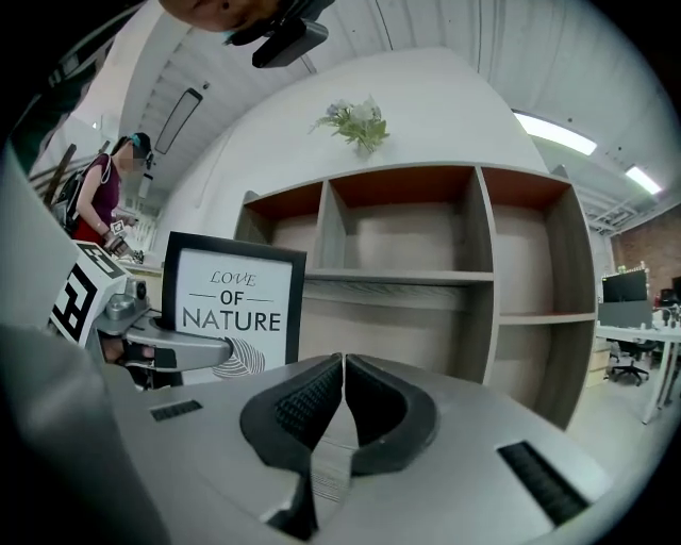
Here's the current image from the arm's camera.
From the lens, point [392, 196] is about 395 millimetres away.
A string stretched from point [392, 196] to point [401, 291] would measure 250 millimetres.
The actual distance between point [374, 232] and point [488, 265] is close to 287 millimetres.
